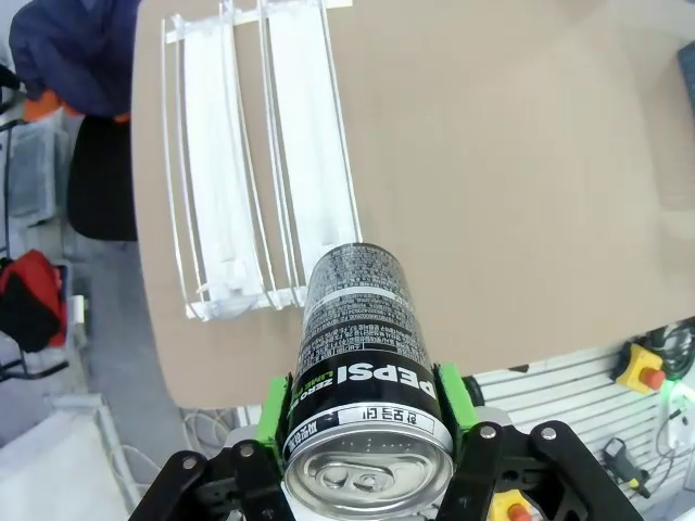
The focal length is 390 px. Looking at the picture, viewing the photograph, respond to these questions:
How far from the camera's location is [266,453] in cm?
10.6

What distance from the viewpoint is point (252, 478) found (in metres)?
0.091

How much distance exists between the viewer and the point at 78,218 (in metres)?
0.906

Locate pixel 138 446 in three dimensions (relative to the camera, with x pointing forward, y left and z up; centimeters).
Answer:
(140.8, 93.4, -71.3)

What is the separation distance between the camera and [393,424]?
0.101m

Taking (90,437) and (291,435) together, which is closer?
(291,435)

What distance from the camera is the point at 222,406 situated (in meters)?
0.467

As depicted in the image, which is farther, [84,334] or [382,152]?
[84,334]

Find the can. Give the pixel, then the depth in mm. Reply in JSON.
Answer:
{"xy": [364, 381], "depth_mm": 115}

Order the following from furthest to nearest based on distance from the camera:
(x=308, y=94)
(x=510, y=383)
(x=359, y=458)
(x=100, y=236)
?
(x=100, y=236), (x=510, y=383), (x=308, y=94), (x=359, y=458)

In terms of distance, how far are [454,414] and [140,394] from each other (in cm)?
161.8

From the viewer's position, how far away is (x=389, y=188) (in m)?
0.448

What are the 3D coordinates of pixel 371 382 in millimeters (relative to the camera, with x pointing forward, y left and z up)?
(114, -5, -30)

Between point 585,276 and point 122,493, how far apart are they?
6.286 ft

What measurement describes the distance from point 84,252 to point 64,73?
89.4 cm

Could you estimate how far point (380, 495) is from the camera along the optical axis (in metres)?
0.113

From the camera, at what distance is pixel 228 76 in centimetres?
42.2

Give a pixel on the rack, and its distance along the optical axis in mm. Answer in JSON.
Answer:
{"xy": [261, 164], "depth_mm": 437}

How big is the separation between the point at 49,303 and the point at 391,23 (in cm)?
138.7
